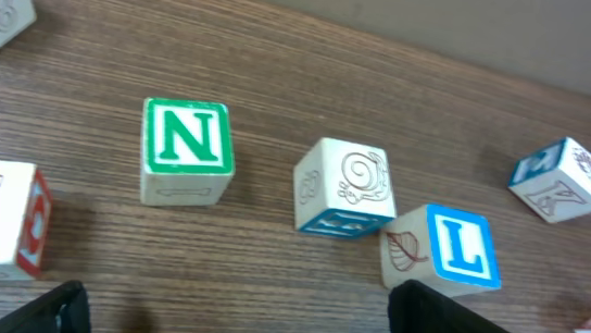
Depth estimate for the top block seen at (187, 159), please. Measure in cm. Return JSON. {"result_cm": 11.9}
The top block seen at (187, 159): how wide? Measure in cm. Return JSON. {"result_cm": 3.1}
